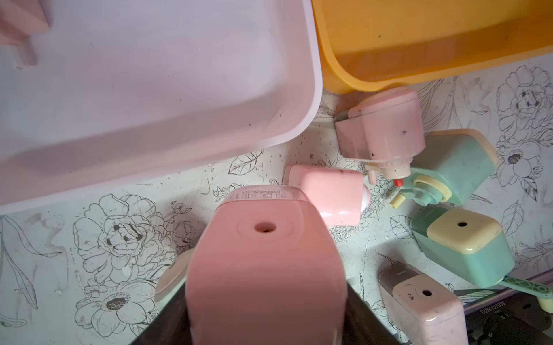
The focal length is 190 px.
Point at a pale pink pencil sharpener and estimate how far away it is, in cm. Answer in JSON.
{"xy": [425, 310], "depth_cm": 21.5}
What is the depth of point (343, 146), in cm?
24.4
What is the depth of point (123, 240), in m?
0.24
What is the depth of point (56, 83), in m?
0.21
